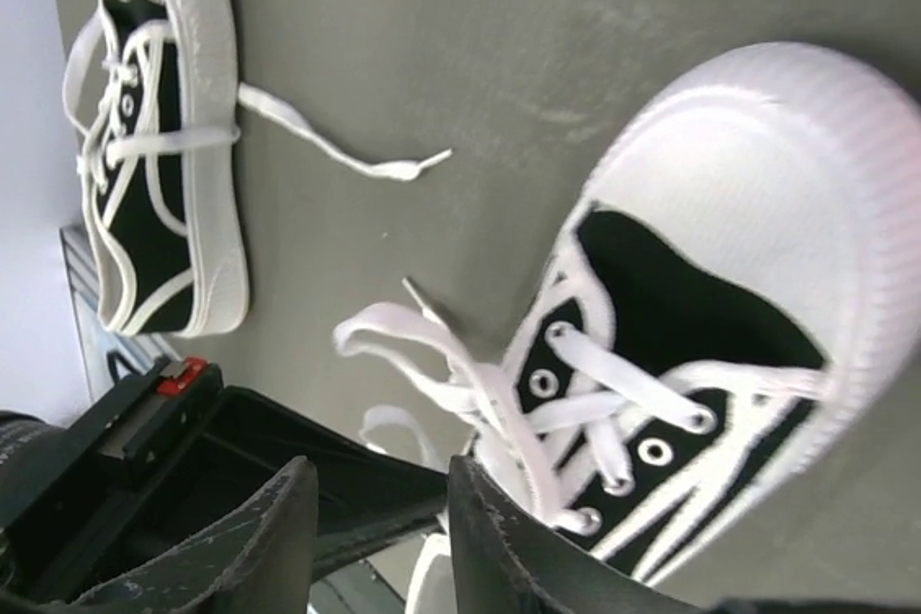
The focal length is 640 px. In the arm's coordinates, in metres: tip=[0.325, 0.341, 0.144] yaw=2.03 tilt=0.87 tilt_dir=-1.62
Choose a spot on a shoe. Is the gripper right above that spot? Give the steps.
Shoe: at (722, 314)
Spot straight below the gripper: (555, 371)
Offset right in the picture ≈ 0.038 m
Offset up in the picture ≈ 0.026 m
Picture right, in the arm's axes = (cos(yaw), sin(yaw)) = (cos(2.03), sin(2.03)) = (-0.443, 0.896)
Picture up, in the arm's axes = (-sin(yaw), cos(yaw)) = (-0.896, -0.443)
Move = offset right × picture right + offset up × picture up = 0.038 × (-0.443, 0.896) + 0.026 × (-0.896, -0.443) = (-0.040, 0.023) m
Goal = tip + move = (0.325, 0.341) + (-0.040, 0.023) = (0.285, 0.364) m
Distance to move = √((-0.040)² + 0.023²) = 0.046 m
Lined up (within 0.02 m)? 0.046 ≥ 0.02, so no
